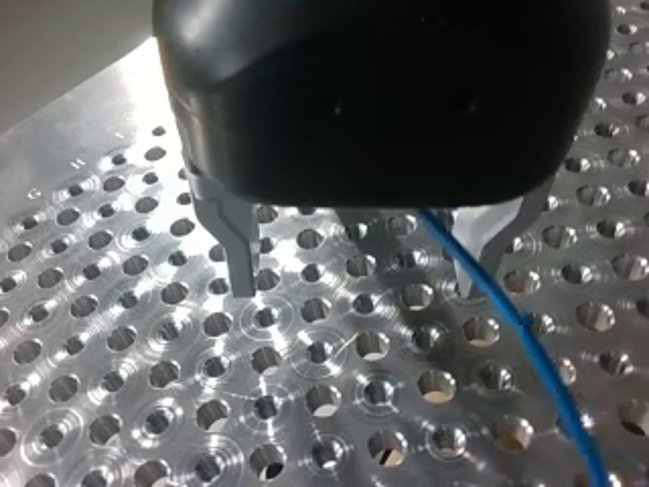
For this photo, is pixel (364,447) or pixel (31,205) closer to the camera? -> pixel (364,447)
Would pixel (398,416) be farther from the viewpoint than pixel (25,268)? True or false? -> false
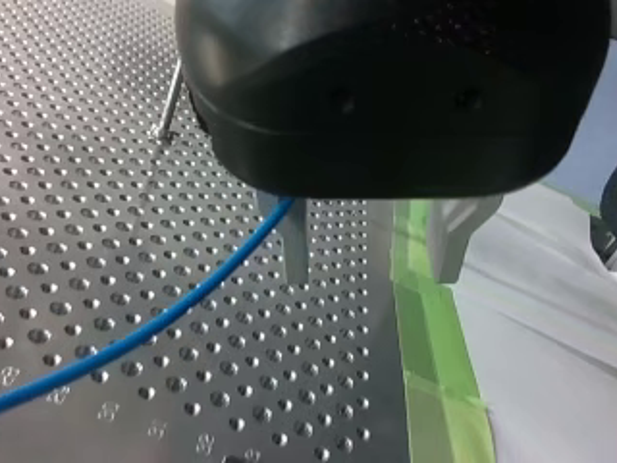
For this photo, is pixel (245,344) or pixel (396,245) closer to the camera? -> pixel (245,344)
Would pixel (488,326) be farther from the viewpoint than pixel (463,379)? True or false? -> true
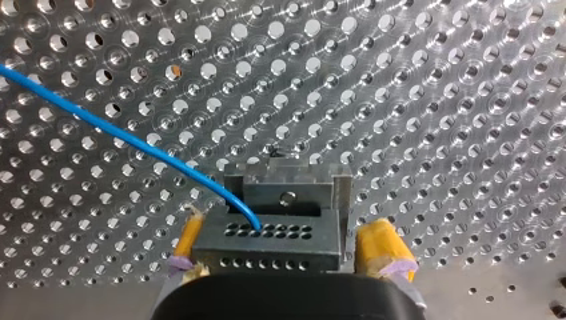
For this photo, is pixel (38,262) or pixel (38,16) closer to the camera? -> pixel (38,16)
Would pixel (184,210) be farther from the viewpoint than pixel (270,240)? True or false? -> true
